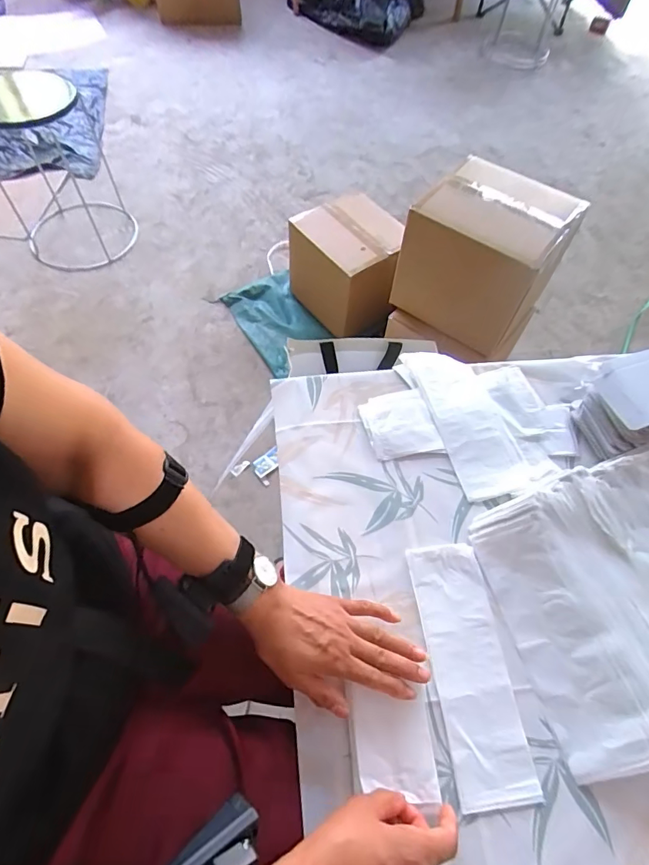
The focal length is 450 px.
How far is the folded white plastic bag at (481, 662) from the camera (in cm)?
48.8
